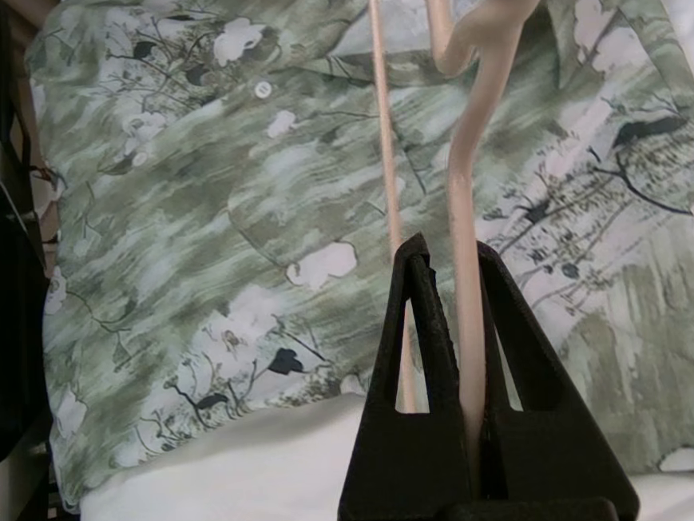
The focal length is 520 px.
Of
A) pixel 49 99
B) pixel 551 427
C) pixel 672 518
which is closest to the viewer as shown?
pixel 551 427

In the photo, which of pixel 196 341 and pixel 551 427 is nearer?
pixel 551 427

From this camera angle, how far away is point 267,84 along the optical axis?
1.247ft

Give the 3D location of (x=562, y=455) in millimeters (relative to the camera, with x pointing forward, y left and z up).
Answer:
(71, -31, -28)

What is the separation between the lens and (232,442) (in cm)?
28.7

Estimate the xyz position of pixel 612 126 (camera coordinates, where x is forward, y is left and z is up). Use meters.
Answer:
(0.243, -0.131, 0.067)

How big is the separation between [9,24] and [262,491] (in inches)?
23.15

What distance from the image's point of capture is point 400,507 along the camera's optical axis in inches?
2.65

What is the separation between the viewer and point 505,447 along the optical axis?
0.073m

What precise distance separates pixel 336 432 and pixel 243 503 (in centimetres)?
6.3

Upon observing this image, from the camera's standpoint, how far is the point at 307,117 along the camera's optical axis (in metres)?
0.356

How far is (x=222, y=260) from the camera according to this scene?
0.330 meters

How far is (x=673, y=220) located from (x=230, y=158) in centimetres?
27.4

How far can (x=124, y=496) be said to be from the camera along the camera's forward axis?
0.310 metres

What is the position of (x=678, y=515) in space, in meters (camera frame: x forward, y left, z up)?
(0.184, -0.129, -0.100)

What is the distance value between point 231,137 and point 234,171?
0.029 m

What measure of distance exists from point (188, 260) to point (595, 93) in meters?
0.259

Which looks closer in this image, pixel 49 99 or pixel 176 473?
pixel 176 473

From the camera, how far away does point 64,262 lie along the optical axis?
398mm

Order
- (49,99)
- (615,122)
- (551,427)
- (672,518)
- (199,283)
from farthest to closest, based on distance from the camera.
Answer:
(49,99), (199,283), (615,122), (672,518), (551,427)

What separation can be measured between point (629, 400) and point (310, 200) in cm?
20.5

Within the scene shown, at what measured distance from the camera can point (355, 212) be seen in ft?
0.990
